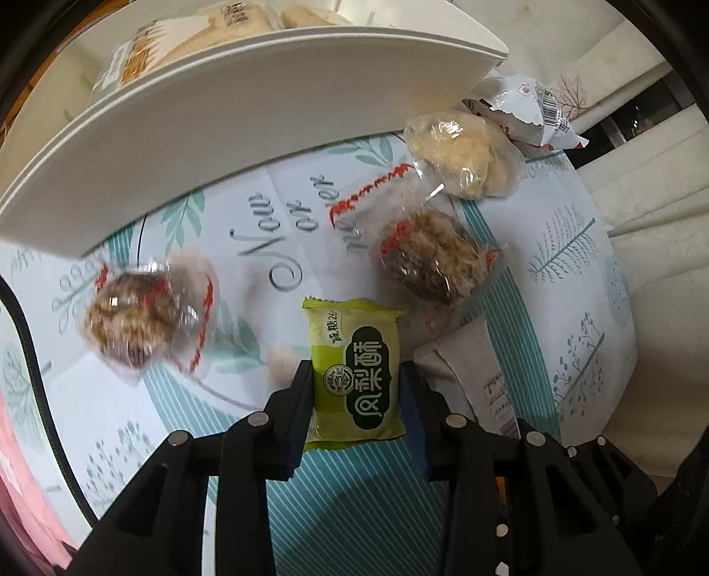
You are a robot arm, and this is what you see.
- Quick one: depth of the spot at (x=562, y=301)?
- The depth is 16.8 cm.
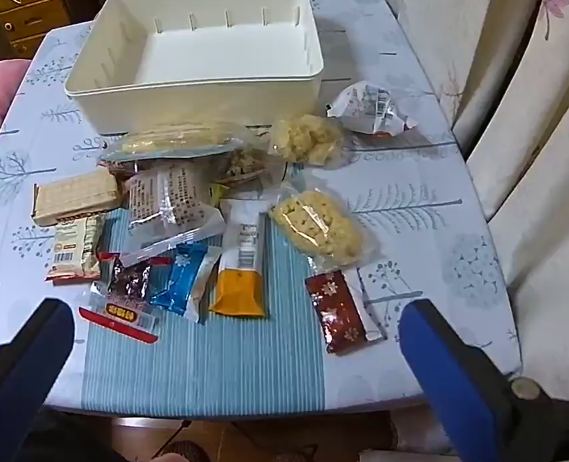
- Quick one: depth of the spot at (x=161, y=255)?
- The depth is 38.6 cm.
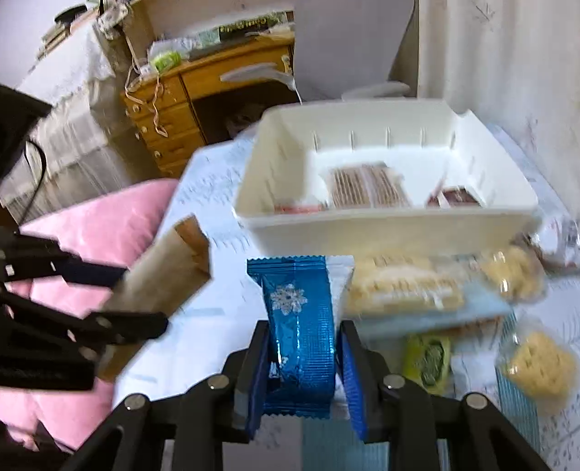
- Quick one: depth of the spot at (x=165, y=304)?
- The depth is 15.2 cm.
